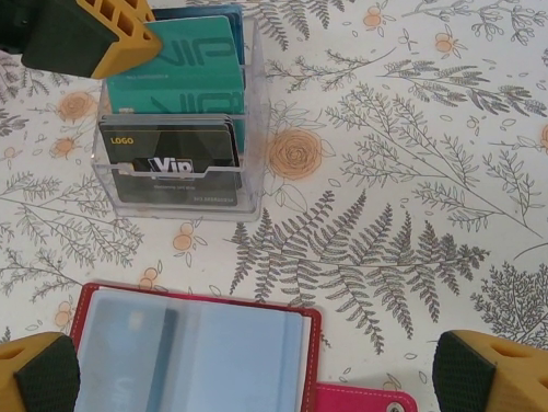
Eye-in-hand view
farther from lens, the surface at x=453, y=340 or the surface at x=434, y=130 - The surface at x=434, y=130.
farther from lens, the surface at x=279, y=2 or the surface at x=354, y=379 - The surface at x=279, y=2.
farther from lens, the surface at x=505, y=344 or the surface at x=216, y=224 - The surface at x=216, y=224.
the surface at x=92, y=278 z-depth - 292 mm.
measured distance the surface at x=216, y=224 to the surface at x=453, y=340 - 220 mm.
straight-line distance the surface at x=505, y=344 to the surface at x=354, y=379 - 180 mm.
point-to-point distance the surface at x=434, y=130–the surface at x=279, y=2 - 169 mm.
